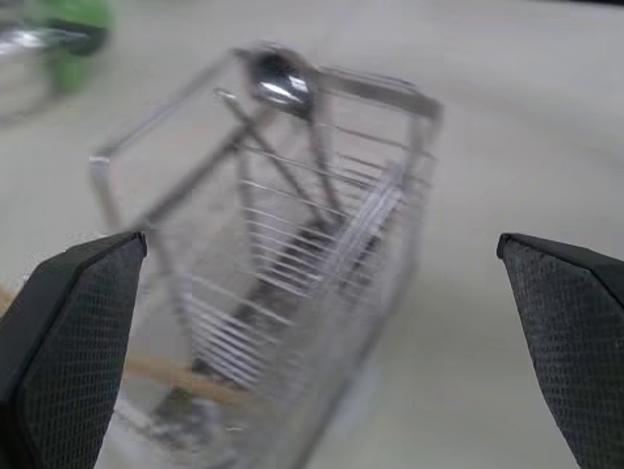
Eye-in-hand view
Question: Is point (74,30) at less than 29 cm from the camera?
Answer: nope

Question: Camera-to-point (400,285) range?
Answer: 34.8 cm

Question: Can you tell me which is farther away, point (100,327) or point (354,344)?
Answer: point (354,344)

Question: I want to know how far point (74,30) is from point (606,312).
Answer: 55.8 cm

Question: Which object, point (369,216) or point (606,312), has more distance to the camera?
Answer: point (369,216)

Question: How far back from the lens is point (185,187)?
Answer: 23.1 cm

